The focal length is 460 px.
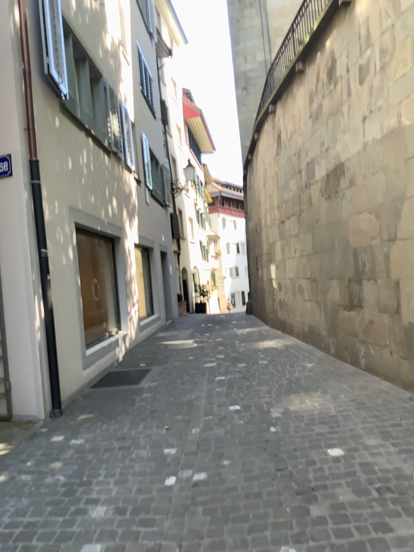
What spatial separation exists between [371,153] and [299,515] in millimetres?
3488

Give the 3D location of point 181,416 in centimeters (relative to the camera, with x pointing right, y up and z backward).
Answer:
(-24, -129, -416)

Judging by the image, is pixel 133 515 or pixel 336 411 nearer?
pixel 133 515

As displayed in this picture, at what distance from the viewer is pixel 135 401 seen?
15.7 ft

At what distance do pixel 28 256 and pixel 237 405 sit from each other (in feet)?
8.05

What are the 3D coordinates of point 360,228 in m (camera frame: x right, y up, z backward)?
(1.59, 0.48, -4.80)

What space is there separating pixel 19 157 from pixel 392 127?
137 inches

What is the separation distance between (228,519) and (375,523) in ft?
2.38

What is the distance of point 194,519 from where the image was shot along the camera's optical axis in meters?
2.44

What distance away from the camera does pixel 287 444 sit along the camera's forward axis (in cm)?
326

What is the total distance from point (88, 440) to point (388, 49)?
4.30 metres

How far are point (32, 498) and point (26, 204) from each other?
107 inches

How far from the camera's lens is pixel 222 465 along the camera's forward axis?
3.03 metres

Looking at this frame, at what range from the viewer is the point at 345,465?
9.28 ft

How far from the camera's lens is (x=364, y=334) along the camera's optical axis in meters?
4.93

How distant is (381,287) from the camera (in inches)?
177

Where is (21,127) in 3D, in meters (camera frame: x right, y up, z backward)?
(-1.82, 1.44, -4.48)

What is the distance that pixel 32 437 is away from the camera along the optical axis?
12.8 feet

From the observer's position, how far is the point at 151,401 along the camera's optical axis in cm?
474
